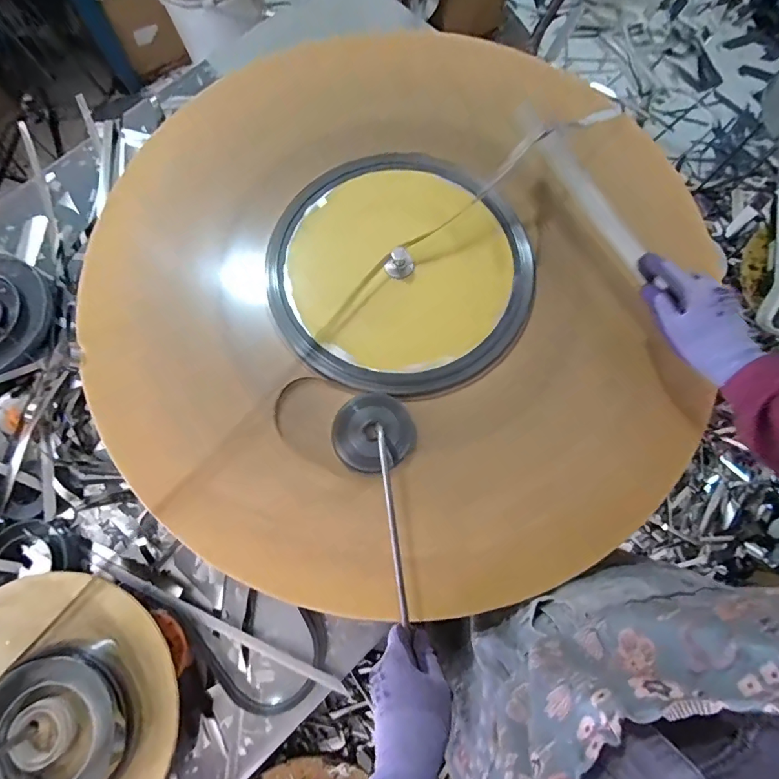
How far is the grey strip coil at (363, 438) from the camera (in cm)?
50.5
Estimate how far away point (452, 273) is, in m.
0.54
